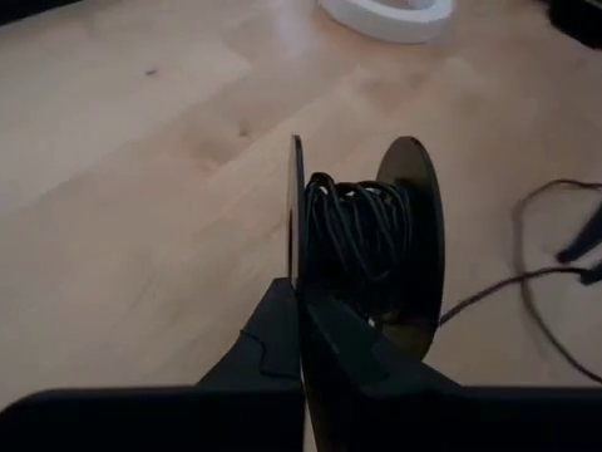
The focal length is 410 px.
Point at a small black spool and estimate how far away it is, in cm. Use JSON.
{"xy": [405, 167], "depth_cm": 13.5}
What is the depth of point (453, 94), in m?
0.29
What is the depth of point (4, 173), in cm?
18.5
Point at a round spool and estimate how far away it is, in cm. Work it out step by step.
Position in the image: (391, 24)
Opposite edges: (336, 21), (448, 21)
Span in the image = 448 - 336 = 112 px
Actual span ≈ 8.9 cm
Depth = focal length * actual span / span in the image = 410 * 8.9 / 112 = 32.6 cm
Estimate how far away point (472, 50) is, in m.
0.34
